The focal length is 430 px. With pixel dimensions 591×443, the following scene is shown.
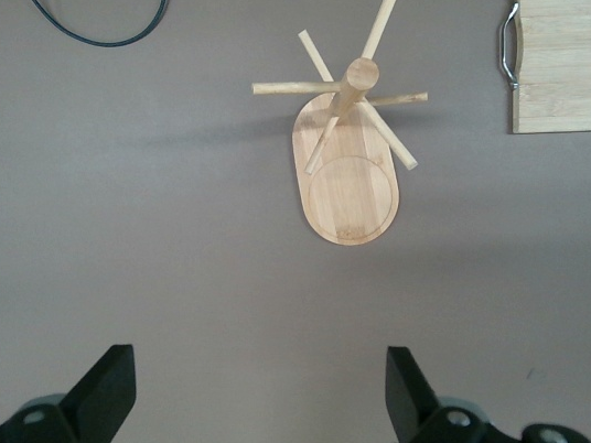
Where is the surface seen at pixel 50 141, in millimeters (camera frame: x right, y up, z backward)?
(-363, 118, -618)

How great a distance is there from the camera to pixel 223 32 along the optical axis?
0.60m

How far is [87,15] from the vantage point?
59.6cm

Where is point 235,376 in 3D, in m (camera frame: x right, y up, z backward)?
(-0.093, -0.238, -0.661)

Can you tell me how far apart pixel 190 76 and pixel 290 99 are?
0.487ft

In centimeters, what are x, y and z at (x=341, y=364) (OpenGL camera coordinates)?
(6.9, -21.7, -65.6)

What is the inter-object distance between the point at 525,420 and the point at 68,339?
714mm

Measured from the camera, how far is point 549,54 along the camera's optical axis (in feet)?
1.90

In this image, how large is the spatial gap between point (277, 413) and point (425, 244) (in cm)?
34.5

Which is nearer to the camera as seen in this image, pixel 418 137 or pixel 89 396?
pixel 89 396

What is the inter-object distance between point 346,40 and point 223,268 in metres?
0.38

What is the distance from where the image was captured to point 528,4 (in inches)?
22.54

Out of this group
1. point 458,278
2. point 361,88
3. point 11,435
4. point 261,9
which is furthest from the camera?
point 458,278

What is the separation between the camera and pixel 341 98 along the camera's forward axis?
39.2 cm

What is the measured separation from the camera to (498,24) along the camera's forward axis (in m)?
0.59

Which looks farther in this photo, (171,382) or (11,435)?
(171,382)

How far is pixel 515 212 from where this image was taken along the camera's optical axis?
625mm

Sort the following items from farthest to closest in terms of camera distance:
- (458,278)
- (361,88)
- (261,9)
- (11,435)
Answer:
(458,278)
(261,9)
(361,88)
(11,435)

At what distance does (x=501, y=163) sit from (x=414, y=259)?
186 mm

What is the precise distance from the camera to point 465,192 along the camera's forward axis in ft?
2.04

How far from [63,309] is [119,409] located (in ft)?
1.96

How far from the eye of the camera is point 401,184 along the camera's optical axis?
62.1 centimetres

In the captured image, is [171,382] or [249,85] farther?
[171,382]
